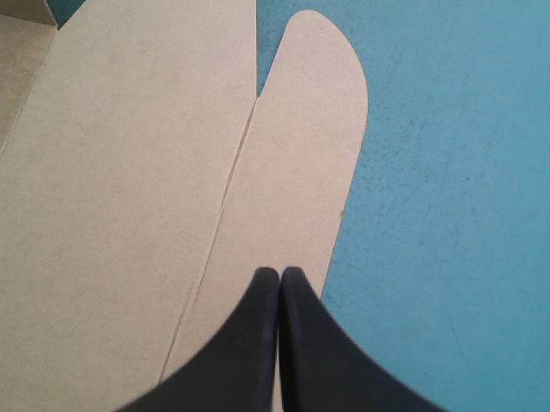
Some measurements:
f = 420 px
estimated depth of pixel (100, 165) = 36.2 centimetres.
direct distance pixel (240, 68)–pixel (471, 160) = 22.4 centimetres.
pixel (283, 172) / pixel (168, 36) distance = 16.7 centimetres.
